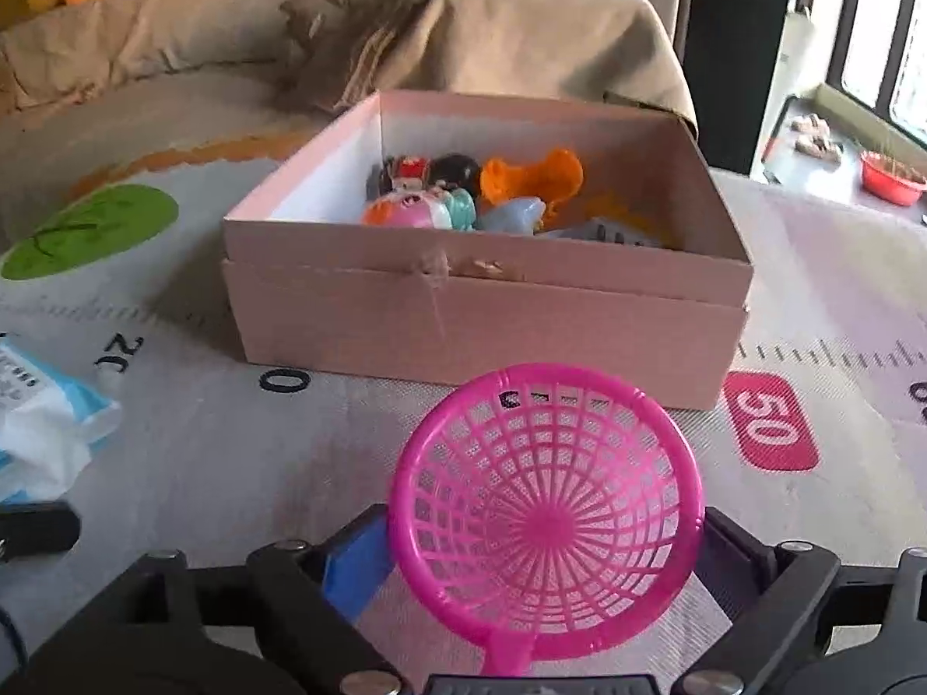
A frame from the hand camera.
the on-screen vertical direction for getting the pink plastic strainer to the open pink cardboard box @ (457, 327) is up
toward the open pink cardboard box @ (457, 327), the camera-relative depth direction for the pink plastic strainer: farther
